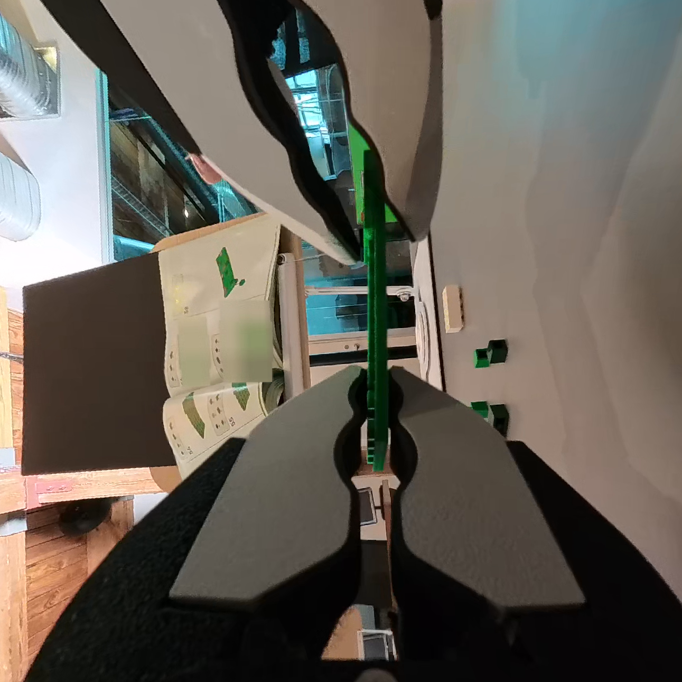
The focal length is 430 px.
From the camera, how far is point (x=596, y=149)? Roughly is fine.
0.13 metres
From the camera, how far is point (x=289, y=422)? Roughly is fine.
0.10 metres
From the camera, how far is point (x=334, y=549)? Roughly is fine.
0.07 metres
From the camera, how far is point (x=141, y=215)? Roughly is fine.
4.79 metres
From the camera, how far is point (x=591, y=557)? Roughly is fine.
0.06 metres
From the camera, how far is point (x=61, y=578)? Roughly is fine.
3.43 metres
